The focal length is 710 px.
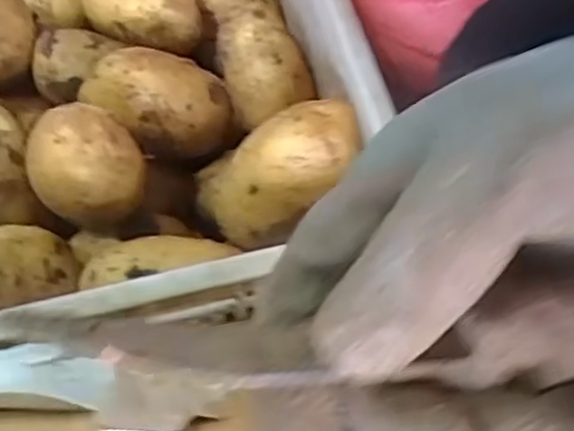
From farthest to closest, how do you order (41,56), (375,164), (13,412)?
1. (41,56)
2. (13,412)
3. (375,164)

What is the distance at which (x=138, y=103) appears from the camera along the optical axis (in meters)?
0.58

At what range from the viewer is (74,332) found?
40.7 cm

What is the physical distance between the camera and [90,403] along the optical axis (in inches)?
13.45

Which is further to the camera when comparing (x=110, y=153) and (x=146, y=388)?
(x=110, y=153)

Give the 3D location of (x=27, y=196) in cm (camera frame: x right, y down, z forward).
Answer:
(-20.1, -1.5, 55.6)

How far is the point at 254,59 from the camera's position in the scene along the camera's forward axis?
23.25 inches

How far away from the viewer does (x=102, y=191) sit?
0.50 meters

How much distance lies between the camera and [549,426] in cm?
15.7

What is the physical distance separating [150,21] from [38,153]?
0.21 meters

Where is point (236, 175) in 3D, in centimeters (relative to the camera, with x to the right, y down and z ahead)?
(-3.6, -2.9, 51.8)

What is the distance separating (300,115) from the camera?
19.44 inches

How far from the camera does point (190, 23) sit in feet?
2.22

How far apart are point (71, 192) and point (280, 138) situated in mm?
153

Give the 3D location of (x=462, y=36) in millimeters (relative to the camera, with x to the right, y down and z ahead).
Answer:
(91, -93, 370)

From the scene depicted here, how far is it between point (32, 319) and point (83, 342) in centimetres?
3.2

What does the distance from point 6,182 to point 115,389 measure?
0.26 m

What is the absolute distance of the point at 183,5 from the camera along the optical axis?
0.67 m

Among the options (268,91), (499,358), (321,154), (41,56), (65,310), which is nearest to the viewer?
(499,358)

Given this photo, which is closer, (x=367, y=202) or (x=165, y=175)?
(x=367, y=202)

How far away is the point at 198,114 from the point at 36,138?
0.14 metres
